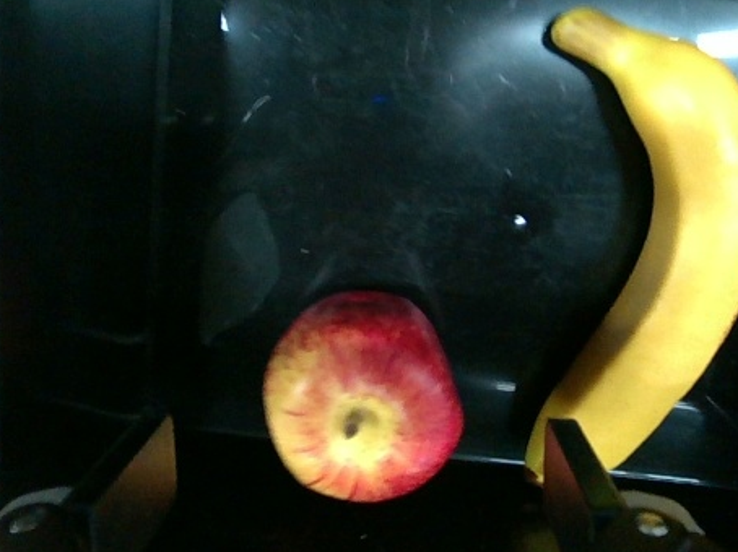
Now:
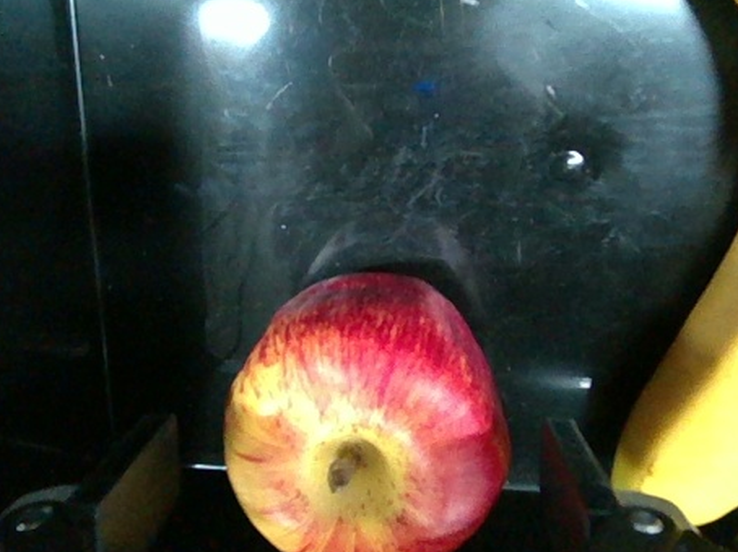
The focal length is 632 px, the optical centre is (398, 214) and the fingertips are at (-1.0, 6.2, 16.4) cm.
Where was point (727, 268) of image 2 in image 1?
[620, 304]
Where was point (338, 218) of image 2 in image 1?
[345, 248]
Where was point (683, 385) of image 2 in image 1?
[585, 384]
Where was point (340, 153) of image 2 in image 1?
[354, 202]
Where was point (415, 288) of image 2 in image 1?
[405, 304]
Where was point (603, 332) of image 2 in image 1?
[530, 345]
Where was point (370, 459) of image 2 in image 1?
[371, 419]
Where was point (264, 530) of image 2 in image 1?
[293, 464]
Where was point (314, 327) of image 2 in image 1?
[342, 327]
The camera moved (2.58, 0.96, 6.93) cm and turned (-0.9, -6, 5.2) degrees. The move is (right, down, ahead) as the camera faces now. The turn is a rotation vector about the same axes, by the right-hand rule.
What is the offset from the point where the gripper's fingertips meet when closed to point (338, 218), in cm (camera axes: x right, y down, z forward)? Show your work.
Match in image 1: (345, 248)
Lens distortion: small
Without the rotation = (345, 248) rotated by (0.9, 6, -5.2) degrees = (414, 240)
Disparity in x = 414 − 338 = 76 px
Pixels from centre = 414 − 398 = 16 px
Depth = (focal length × move right − pixels from centre × move ahead) / disparity = (632 × 2.58 − 16 × 6.93) / 76 = (1630.56 − 110.88) / 76 = 1519.68 / 76 = 20.0 cm
Right of the camera = (x − centre x) × depth / focal length = (338 − 398) × 20.0 / 632 = -1.9 cm
Down from the camera = (y − centre y) × depth / focal length = (218 − 214) × 20.0 / 632 = 0.1 cm
From the fingertips = (right, down, depth) − fingertips = (-1.9, 0.1, 20.0) − (-1.0, 6.2, 16.4) = (-0.9, -6.1, 3.6) cm
Would the fingertips close on that exact spot? no
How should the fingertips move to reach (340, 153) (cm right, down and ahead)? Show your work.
Match in image 1: (354, 202)
Lens distortion: small
Without the rotation = (354, 202) rotated by (0.9, 6, -5.2) degrees = (419, 193)
Disparity in x = 419 − 340 = 79 px
Pixels from centre = 419 − 398 = 21 px
Depth = (focal length × move right − pixels from centre × move ahead) / disparity = (632 × 2.58 − 21 × 6.93) / 79 = (1630.56 − 145.53) / 79 = 1485.03 / 79 = 18.8 cm
Right of the camera = (x − centre x) × depth / focal length = (340 − 398) × 18.8 / 632 = -1.7 cm
Down from the camera = (y − centre y) × depth / focal length = (153 − 214) × 18.8 / 632 = -1.8 cm
From the fingertips = (right, down, depth) − fingertips = (-1.7, -1.8, 18.8) − (-1.0, 6.2, 16.4) = (-0.7, -8.0, 2.4) cm
Would the fingertips close on that exact spot? no
